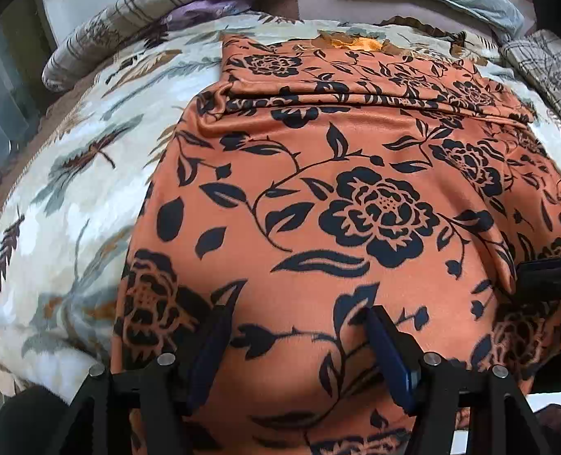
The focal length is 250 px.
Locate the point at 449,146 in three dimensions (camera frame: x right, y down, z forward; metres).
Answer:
(0.137, -0.070, 0.166)

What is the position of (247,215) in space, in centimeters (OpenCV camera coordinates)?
(-1.9, -0.7, 14.6)

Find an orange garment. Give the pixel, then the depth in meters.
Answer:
(338, 192), 0.153 meters

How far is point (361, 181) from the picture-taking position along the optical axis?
0.156 meters

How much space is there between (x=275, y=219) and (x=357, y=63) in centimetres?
25.4

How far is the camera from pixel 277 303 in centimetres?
11.9

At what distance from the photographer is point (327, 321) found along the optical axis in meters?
0.113

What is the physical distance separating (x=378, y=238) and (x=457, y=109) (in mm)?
223

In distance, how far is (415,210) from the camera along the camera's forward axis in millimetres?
141

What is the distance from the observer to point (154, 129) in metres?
0.219

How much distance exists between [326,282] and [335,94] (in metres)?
0.184

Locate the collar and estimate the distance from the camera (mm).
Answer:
[355, 43], 324 mm

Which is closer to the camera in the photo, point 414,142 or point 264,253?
point 264,253

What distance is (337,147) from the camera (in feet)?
0.569

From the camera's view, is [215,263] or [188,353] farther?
[215,263]

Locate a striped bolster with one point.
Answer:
[142, 17]

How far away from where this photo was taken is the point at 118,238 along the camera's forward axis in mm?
138

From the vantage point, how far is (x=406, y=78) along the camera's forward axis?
0.237m

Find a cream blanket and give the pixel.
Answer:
[72, 192]

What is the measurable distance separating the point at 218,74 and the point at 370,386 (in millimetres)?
372

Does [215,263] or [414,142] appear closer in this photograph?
[215,263]
